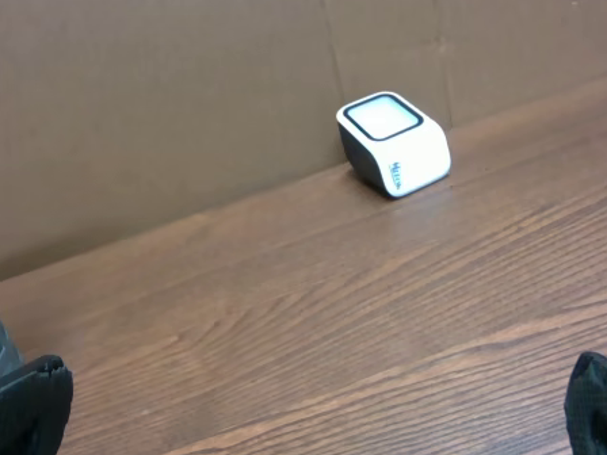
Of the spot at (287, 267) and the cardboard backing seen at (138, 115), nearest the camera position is the spot at (287, 267).
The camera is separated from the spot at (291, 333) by 363 millimetres.
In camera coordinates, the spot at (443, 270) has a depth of 376 millimetres.
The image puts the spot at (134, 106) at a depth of 559 millimetres.
